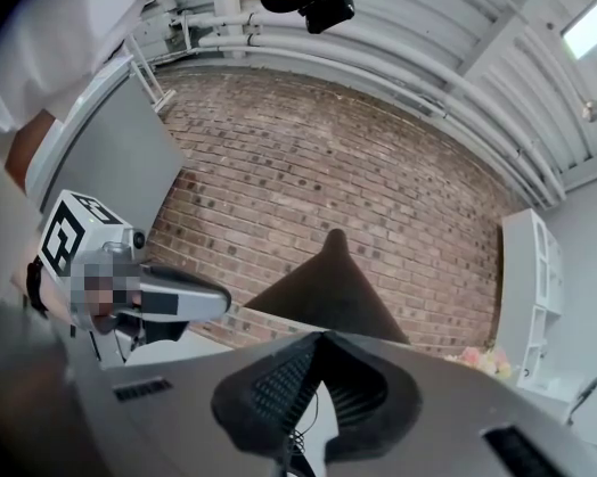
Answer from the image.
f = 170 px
1. Let me know the depth of the spot at (383, 170).
0.879m
2. From the camera, how far is the spot at (383, 351)?
0.069m
3. Work out how far the spot at (455, 293) is from the camera's viewpoint.
0.730m
4. What's the distance to the spot at (267, 241) from the camera position?
0.770m
